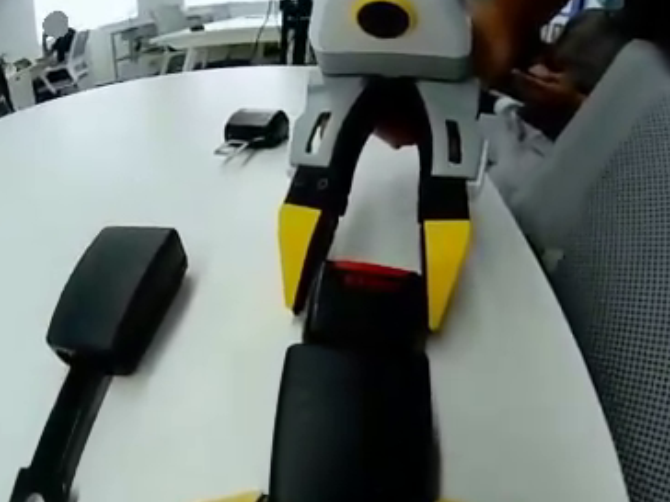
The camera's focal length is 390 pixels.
Between the spot at <140, 440> and the spot at <654, 157>, the lens is nearest to the spot at <140, 440>.
The distance between the lens and the spot at <227, 385> is 0.148 metres.
Between the spot at <503, 433> and the spot at <461, 142>, the nearer to the camera turns out to be the spot at <503, 433>.
Relative to the camera, the spot at <378, 190> sits at a depth of 0.282 metres.
The depth of the spot at <444, 133> is 0.180 metres.
